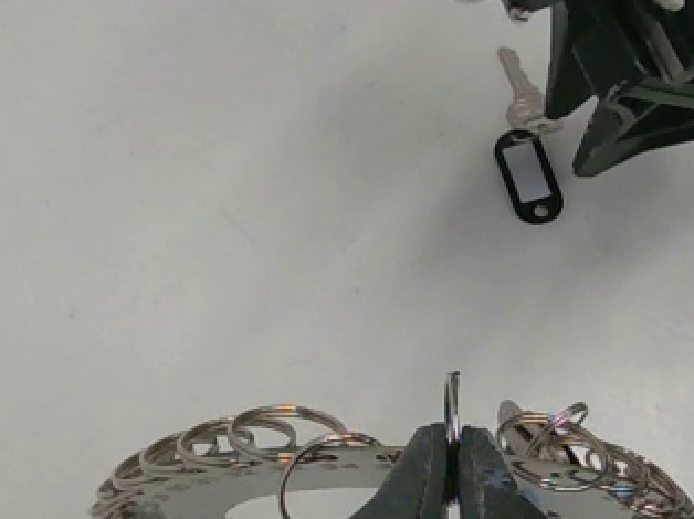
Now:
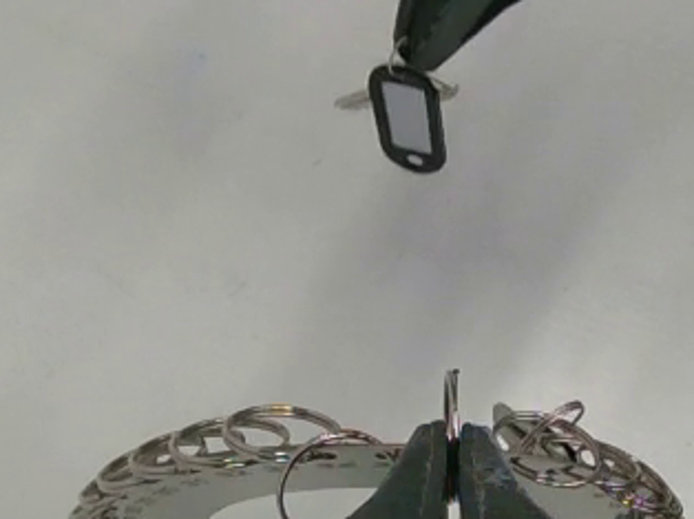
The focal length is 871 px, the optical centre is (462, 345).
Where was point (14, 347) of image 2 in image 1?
[135, 271]
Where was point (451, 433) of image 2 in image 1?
on the gripper
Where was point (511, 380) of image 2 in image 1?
[601, 364]
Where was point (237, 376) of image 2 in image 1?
[335, 324]
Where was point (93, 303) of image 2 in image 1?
[212, 240]
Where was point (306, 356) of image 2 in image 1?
[403, 314]
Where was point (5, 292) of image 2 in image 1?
[134, 221]
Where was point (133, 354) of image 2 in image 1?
[242, 291]
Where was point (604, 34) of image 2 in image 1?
out of view
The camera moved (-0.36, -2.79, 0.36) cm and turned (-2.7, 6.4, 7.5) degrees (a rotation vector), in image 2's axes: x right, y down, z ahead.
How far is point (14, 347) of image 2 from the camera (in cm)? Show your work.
Match in image 1: (135, 271)
Lens distortion: small
With the camera's turn undone = (135, 271) rotated by (2.7, -6.4, -7.5) degrees = (7, 277)
Shift in y = 277 - 347 = -70 px
Pixels from centre = 277 - 345 = -68 px
Depth = (focal length · move down - pixels from centre · move ahead) / shift = (871 · (-2.79) - (-68) · 0.36) / (-70) = (-2430.09 - (-24.48)) / (-70) = -2405.61 / (-70) = 34.4 cm
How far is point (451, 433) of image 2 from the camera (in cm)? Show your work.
Match in image 1: it moves with the camera, so can't triangulate
Depth ≈ 14.9 cm
